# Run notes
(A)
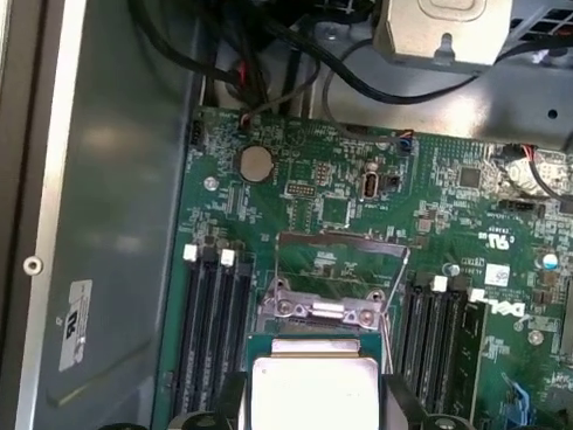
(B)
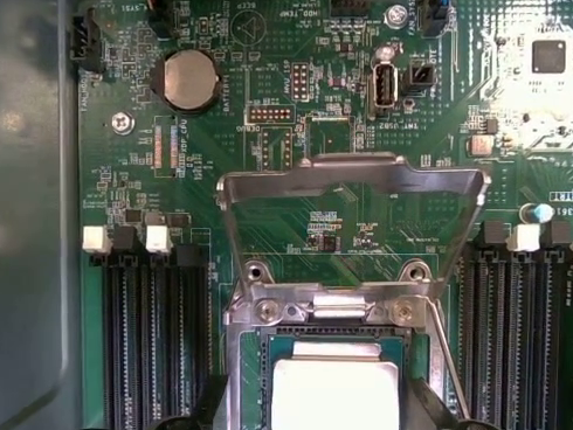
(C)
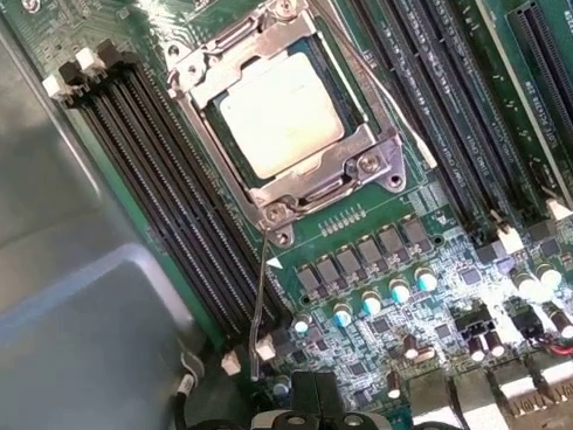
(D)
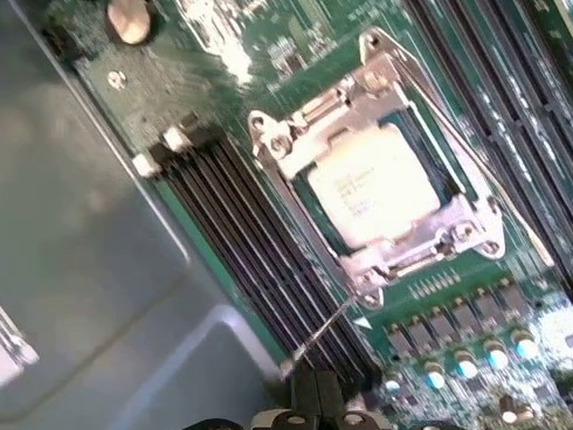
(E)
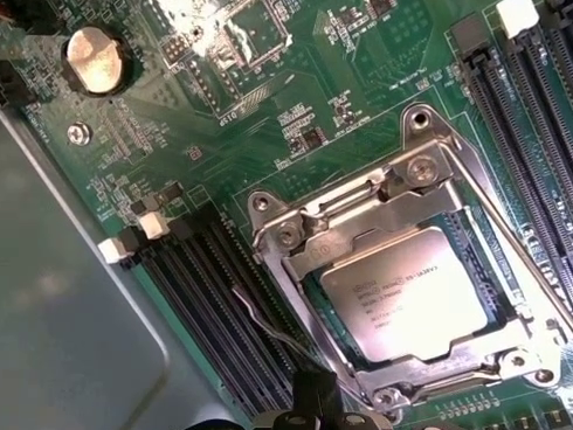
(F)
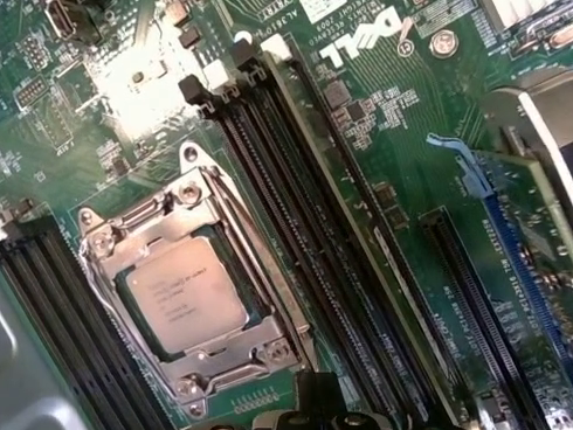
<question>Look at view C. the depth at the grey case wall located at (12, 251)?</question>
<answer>Approx. 0.160 metres</answer>
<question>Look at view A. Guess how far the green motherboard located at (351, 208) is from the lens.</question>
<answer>Approx. 0.267 metres</answer>
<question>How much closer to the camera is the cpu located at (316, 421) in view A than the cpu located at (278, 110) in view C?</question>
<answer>0.062 metres</answer>
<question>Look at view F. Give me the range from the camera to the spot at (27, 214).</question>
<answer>Approx. 0.201 metres</answer>
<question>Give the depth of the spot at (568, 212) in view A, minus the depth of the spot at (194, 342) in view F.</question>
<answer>0.082 metres</answer>
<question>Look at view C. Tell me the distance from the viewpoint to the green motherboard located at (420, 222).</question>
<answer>Approx. 0.198 metres</answer>
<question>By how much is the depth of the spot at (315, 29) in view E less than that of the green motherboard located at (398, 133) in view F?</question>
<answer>0.021 metres</answer>
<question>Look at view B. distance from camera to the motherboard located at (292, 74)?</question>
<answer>Approx. 0.163 metres</answer>
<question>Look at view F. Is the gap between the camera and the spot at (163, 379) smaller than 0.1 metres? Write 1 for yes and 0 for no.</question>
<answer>0</answer>
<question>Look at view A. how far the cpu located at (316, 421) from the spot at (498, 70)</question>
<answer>Approx. 0.243 metres</answer>
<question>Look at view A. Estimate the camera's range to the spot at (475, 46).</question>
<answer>Approx. 0.186 metres</answer>
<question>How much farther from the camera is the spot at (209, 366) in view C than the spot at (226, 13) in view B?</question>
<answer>0.064 metres</answer>
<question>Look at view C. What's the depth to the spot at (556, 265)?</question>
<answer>Approx. 0.196 metres</answer>
